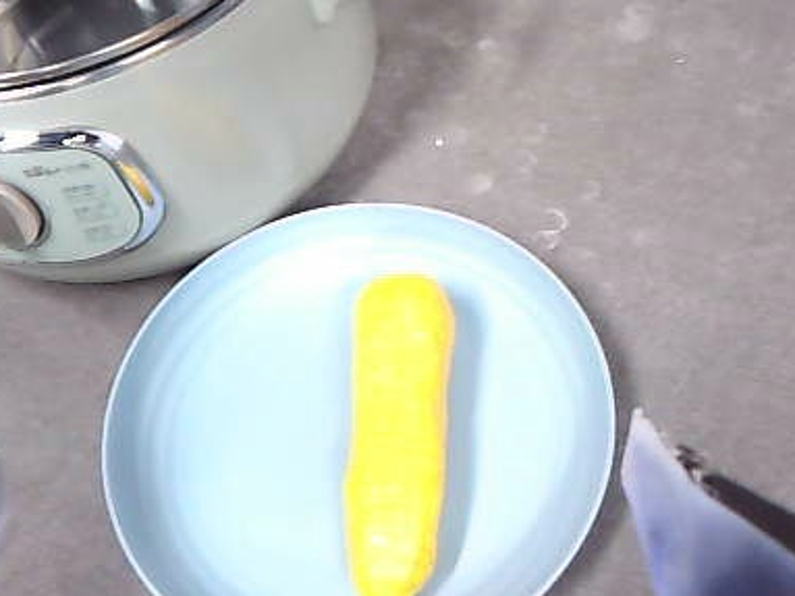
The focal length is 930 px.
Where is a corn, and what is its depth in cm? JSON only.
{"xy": [399, 435], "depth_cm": 33.9}
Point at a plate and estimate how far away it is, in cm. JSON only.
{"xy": [185, 472], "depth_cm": 37.8}
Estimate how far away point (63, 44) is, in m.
0.492
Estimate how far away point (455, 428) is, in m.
0.369
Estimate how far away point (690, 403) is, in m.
0.362
